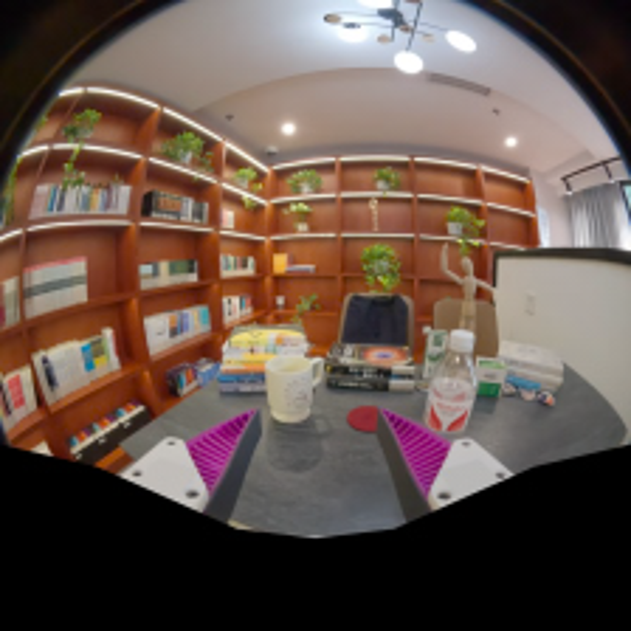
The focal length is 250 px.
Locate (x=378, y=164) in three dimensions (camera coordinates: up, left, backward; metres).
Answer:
(1.598, -0.667, -2.217)

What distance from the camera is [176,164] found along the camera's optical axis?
4.015ft

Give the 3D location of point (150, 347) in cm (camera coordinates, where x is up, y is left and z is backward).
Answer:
(-21.6, 107.8, -132.8)

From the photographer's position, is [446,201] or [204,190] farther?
[446,201]

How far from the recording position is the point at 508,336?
41.46 inches

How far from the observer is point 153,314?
1486 millimetres

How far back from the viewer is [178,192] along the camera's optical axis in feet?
5.114

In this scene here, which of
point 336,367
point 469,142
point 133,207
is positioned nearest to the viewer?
point 336,367

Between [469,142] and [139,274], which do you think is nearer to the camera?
[139,274]

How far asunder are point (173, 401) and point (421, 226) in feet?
8.963

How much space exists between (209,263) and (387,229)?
173.7 centimetres

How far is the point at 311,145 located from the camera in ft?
7.125

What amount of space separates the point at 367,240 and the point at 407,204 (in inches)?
23.19

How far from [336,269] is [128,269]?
193.5 cm

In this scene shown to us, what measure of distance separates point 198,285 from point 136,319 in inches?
31.70

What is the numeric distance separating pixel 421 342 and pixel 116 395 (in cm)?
282.0

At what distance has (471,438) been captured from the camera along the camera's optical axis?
0.337 metres

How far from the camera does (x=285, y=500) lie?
0.830 feet

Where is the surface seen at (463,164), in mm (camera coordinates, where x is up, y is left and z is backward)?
(1565, -1536, -1851)

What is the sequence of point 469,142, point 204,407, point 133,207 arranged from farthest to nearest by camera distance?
point 469,142, point 133,207, point 204,407

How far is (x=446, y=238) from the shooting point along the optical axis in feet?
6.895

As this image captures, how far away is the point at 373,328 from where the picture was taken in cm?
116.8

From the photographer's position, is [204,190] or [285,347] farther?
[204,190]
